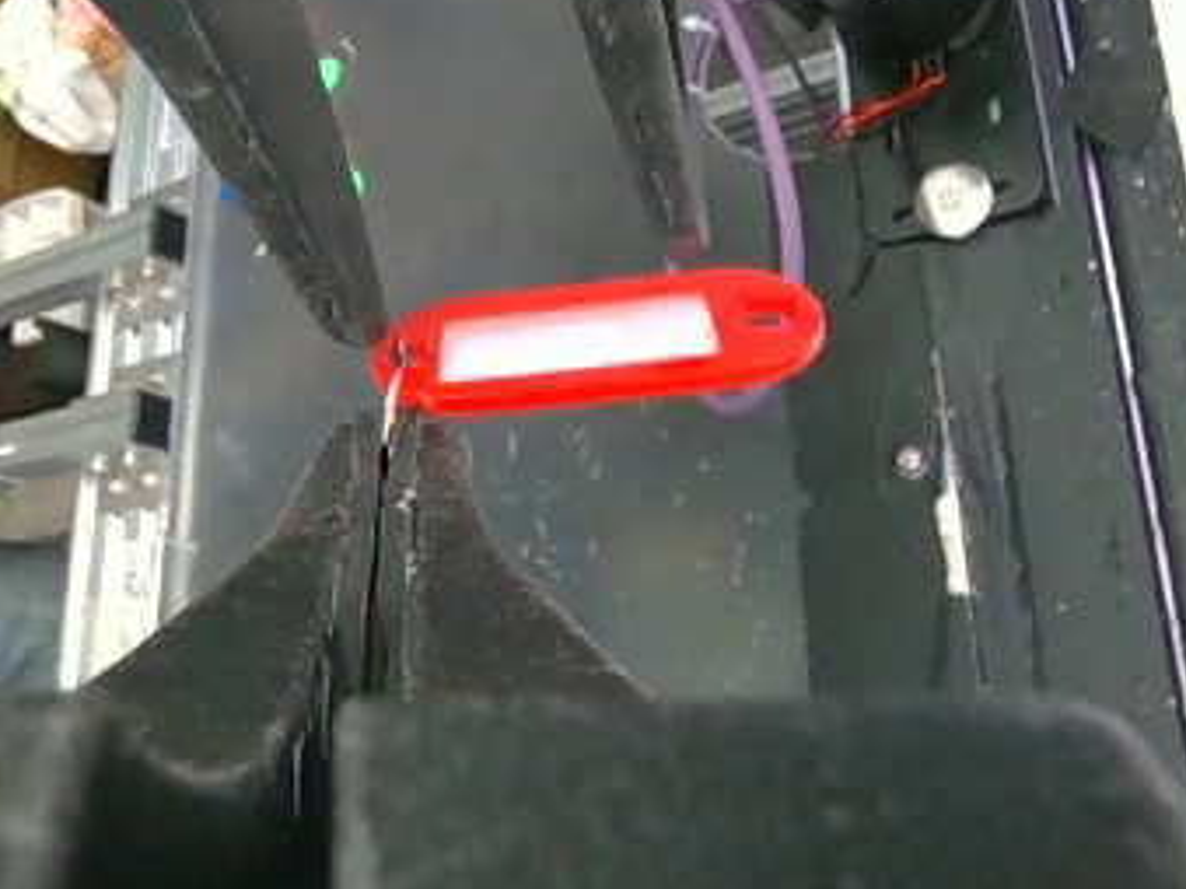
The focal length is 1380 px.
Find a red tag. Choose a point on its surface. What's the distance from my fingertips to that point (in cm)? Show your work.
Where the fingertips would meet: pixel (397, 445), depth ≈ 14.9 cm
Red tag: pixel (711, 327), depth ≈ 14.5 cm
Forward = object depth − fingertip depth = 14.5 − 14.9 = -0.4 cm
Right of the fingertips ≈ 3.3 cm
Down from the fingertips ≈ -1.3 cm
Total distance = √(forward² + right² + down²) = √((-0.4)² + 3.3² + (-1.3)²) = 3.6 cm
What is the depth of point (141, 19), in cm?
13.0
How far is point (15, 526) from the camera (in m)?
1.281
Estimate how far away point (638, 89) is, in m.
0.134
